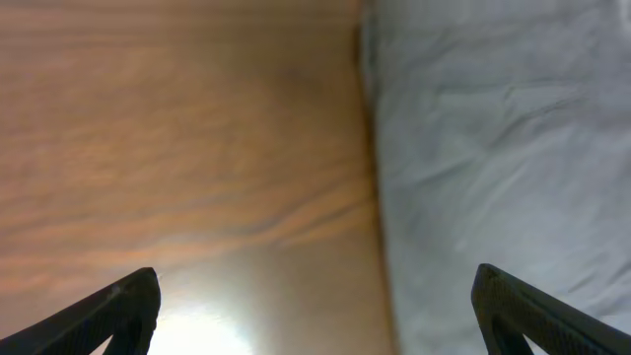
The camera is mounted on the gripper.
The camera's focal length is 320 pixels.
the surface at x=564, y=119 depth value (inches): 11.0
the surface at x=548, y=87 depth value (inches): 11.0
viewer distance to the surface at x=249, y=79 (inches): 11.2
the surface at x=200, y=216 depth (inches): 10.7
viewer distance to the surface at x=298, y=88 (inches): 11.5
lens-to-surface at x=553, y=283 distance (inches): 10.9
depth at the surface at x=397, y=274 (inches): 11.4
